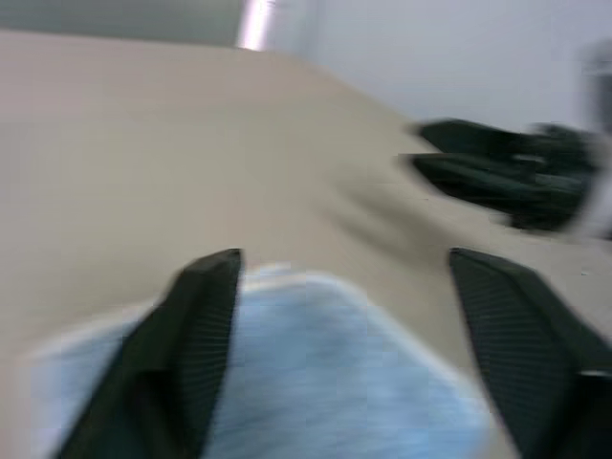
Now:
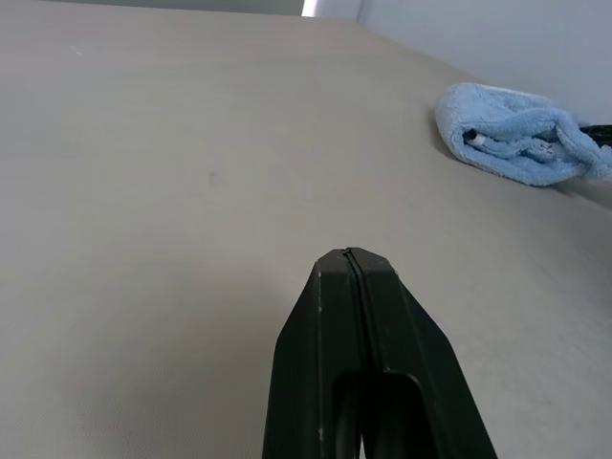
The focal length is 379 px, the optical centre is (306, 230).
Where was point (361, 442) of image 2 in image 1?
on the gripper
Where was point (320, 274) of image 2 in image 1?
on the gripper
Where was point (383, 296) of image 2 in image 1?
on the gripper
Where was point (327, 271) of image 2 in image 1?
on the gripper
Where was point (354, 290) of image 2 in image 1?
on the gripper
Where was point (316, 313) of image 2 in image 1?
on the gripper
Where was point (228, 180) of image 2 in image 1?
[92, 284]
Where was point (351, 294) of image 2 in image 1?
on the gripper
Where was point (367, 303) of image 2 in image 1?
on the gripper
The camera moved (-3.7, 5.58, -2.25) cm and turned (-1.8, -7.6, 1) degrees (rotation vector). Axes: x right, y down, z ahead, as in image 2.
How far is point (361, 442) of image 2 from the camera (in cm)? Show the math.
Same point in image 1: it moves with the camera, so can't triangulate
Depth: about 6.6 cm
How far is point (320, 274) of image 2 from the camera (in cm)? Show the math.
Same point in image 1: it moves with the camera, so can't triangulate
Depth: about 7.3 cm
